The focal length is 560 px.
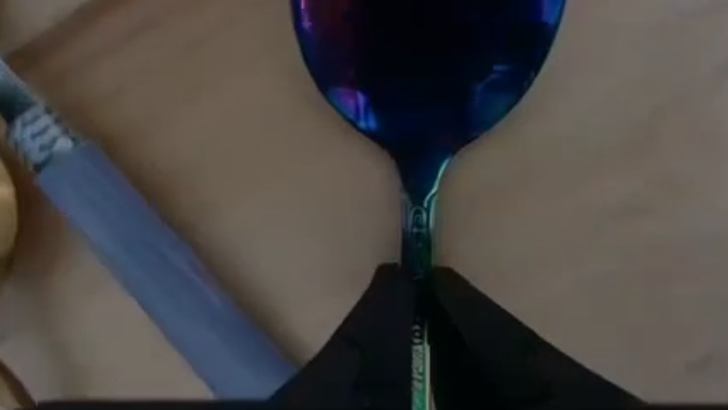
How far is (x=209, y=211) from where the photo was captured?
11.0cm

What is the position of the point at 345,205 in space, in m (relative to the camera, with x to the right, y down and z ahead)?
(-0.004, 0.000, 0.109)

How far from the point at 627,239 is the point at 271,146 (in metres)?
0.07

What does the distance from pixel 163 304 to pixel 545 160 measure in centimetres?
7.9

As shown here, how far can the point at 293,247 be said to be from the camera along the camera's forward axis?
4.41 inches

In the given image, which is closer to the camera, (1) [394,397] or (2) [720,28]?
(1) [394,397]

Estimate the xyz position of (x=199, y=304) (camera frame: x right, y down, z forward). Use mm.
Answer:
(-32, 19, 109)

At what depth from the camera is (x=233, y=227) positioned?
0.364 feet

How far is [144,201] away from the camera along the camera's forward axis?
10.7 centimetres

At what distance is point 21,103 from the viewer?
101 millimetres

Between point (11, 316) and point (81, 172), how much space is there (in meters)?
0.04

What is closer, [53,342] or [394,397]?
[394,397]

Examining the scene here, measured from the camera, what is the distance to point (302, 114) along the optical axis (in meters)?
0.10

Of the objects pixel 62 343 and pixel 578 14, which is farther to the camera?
pixel 62 343

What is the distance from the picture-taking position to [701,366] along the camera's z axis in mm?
116

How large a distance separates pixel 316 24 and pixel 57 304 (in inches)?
3.11

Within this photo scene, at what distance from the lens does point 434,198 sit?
10.3 centimetres
